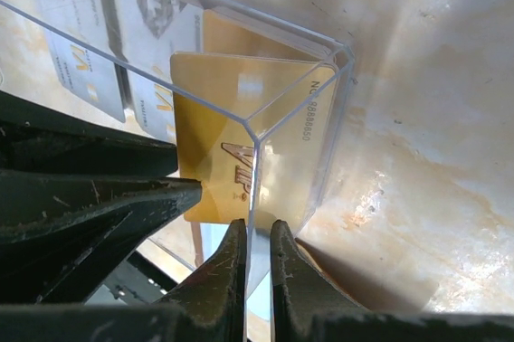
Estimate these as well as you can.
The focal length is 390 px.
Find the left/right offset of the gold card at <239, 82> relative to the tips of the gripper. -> It's 0.007 metres left.
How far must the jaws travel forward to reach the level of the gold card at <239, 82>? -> 0.027 metres ahead.
